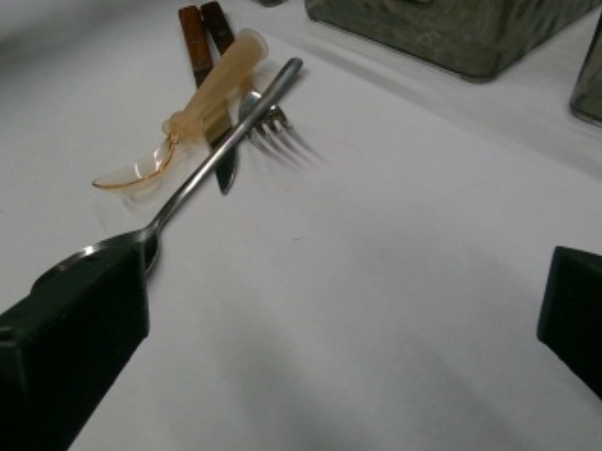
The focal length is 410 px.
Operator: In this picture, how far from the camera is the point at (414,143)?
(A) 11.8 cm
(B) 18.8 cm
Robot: (B) 18.8 cm
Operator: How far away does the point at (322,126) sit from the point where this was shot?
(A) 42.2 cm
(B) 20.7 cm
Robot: (B) 20.7 cm
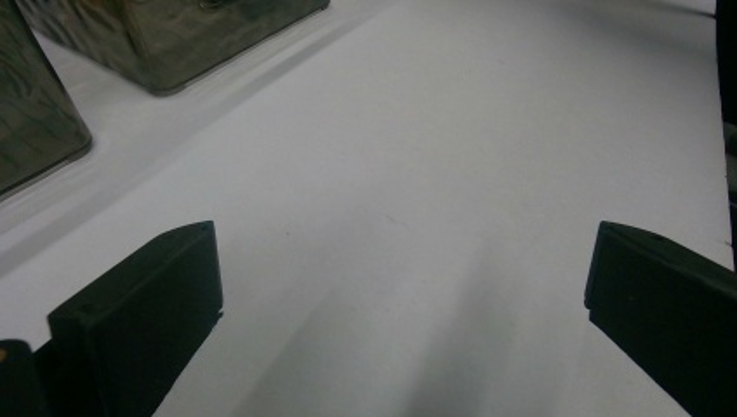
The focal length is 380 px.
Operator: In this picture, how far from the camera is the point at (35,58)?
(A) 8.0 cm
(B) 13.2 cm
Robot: (B) 13.2 cm
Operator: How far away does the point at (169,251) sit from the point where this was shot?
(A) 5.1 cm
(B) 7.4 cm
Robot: (B) 7.4 cm
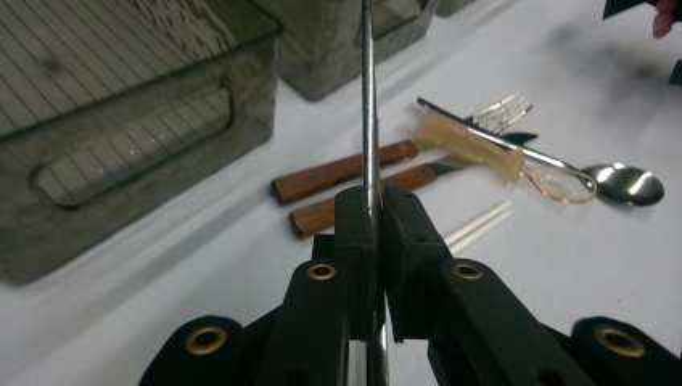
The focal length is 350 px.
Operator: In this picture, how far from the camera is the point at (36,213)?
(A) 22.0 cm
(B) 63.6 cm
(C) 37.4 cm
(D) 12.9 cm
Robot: (D) 12.9 cm
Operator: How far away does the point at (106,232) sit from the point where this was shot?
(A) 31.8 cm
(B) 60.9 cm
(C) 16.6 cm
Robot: (C) 16.6 cm
